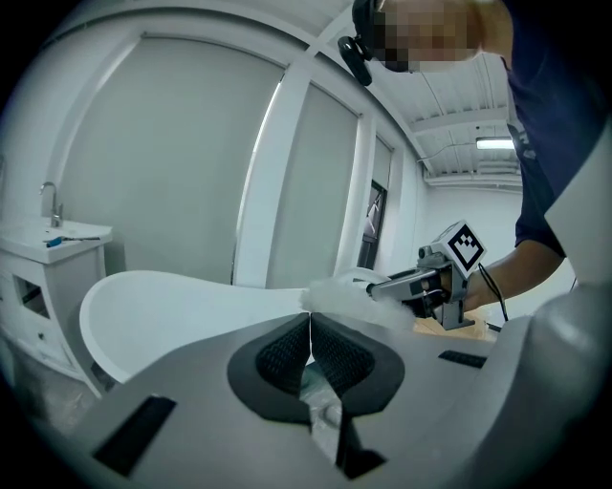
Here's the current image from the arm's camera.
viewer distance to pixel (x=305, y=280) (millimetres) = 1309
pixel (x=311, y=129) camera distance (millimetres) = 1086
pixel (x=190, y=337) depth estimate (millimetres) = 509
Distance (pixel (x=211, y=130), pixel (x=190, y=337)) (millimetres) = 1229
